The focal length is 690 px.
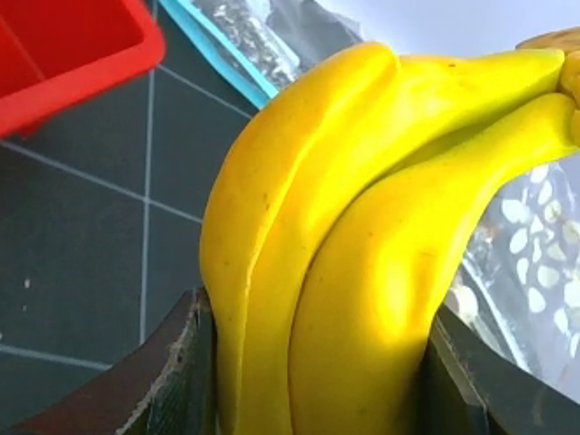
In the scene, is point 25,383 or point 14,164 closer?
point 25,383

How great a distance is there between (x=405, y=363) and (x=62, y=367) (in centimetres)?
26.6

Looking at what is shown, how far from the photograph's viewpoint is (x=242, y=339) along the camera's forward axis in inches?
4.78

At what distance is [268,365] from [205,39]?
43.4 cm

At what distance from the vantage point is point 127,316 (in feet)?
1.253

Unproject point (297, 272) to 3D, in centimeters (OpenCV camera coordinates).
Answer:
(0.1, 1.0, 12.1)

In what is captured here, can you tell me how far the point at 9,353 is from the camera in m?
0.326

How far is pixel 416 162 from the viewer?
0.128 m

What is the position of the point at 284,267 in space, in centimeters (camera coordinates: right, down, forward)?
(-0.1, 0.9, 12.0)

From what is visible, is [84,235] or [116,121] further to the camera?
[116,121]

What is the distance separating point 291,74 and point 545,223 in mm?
394

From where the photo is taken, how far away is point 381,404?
0.379 ft

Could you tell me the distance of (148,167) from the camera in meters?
0.438

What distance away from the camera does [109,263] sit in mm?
388

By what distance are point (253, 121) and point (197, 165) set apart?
346 millimetres

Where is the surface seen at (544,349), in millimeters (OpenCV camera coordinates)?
(279, 146, 735)

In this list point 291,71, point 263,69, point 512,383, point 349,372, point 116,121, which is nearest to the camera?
point 512,383

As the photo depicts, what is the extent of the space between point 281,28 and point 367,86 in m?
0.490

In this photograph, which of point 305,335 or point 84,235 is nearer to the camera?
point 305,335

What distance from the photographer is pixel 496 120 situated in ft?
0.428

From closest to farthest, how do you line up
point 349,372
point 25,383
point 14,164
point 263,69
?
point 349,372 < point 25,383 < point 14,164 < point 263,69

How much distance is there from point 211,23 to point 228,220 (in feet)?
1.374

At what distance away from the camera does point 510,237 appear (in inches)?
28.18
